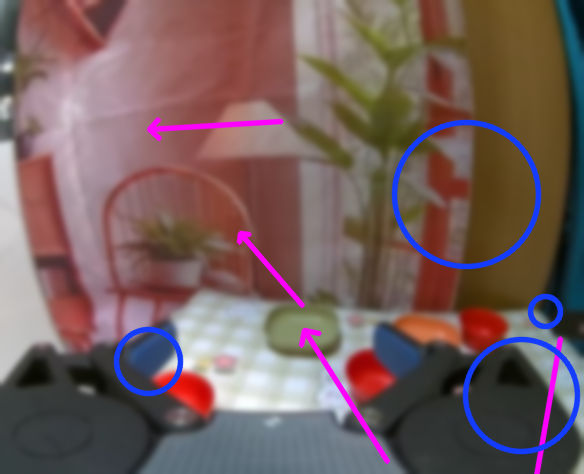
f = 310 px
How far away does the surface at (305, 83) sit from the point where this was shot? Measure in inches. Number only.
23.2
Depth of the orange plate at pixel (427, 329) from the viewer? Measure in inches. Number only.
23.8
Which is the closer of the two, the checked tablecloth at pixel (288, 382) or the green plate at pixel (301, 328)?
checked tablecloth
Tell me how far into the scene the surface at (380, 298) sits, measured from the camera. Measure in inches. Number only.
30.0
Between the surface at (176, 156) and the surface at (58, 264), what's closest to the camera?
surface at (176, 156)
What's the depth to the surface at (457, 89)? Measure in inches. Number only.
22.2
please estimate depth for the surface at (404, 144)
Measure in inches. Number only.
24.4
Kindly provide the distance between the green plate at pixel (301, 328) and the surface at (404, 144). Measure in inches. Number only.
17.4
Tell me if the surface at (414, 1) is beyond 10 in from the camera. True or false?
true
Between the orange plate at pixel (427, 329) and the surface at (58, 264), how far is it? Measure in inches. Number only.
39.8
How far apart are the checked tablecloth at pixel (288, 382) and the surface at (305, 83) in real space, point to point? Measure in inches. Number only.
22.3
